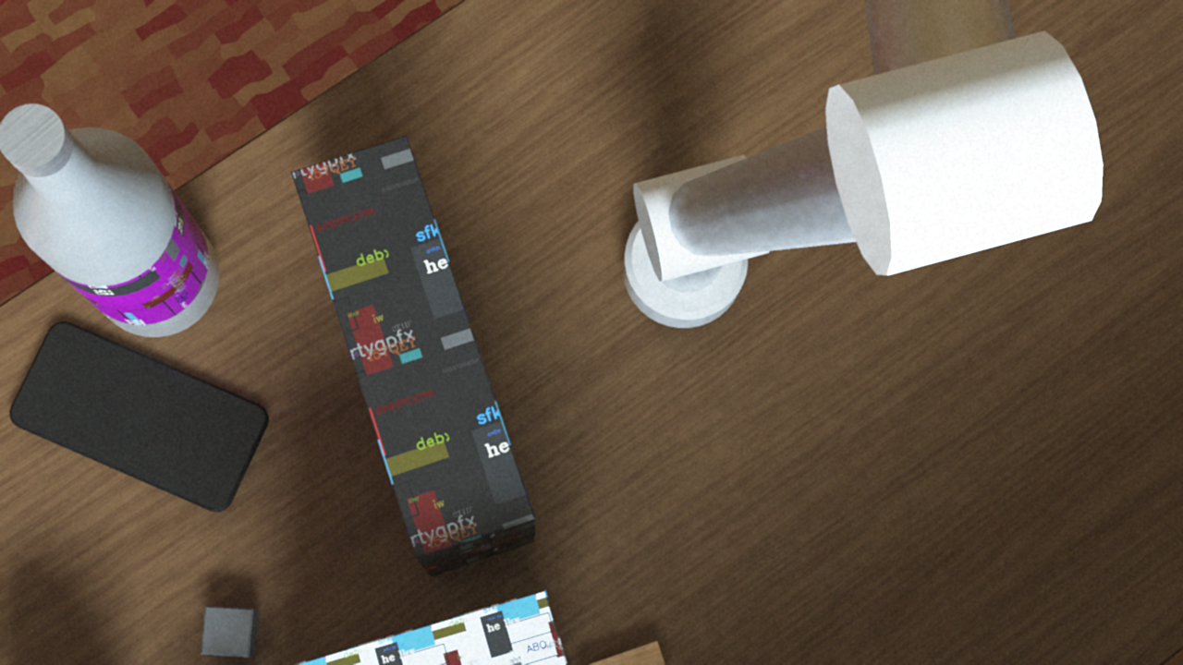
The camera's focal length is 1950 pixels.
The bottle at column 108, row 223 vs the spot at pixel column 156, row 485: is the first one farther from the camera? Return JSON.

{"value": false}

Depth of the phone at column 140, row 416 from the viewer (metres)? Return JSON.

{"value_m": 1.155}

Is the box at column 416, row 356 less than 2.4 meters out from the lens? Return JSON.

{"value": true}

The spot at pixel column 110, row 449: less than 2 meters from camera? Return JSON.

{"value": true}

